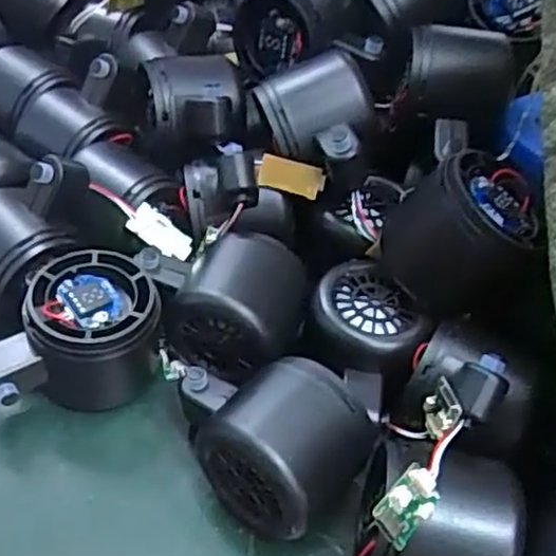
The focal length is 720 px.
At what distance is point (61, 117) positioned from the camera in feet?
1.326

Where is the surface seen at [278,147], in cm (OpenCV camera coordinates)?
(0.0, -6.4, 35.9)

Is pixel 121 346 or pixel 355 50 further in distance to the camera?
pixel 355 50

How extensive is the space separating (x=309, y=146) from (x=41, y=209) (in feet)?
0.433

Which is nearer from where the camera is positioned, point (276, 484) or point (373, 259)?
point (276, 484)

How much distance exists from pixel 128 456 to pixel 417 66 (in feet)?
0.769

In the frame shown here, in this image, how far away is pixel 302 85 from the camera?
36.3cm

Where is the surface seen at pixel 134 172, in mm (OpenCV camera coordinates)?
(-73, -53, 367)

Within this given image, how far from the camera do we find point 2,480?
303 millimetres

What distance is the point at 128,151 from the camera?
0.381 metres

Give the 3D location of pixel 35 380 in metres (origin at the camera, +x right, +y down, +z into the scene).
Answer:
(-0.106, 0.045, 0.310)

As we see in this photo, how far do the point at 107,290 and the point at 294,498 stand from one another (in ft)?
0.406

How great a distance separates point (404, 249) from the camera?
0.329m

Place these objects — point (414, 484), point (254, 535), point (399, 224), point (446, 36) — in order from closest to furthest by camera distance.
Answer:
point (414, 484) < point (254, 535) < point (399, 224) < point (446, 36)

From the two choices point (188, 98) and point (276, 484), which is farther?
point (188, 98)

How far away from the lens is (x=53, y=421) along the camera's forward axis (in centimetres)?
32.6

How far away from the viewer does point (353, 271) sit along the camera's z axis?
13.36 inches

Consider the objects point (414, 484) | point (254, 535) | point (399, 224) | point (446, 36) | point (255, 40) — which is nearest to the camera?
point (414, 484)

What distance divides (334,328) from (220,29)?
23.5 centimetres

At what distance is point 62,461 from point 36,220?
11.1 centimetres

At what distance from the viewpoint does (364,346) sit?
1.032ft

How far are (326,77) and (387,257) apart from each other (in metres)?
0.096

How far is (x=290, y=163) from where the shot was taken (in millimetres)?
355
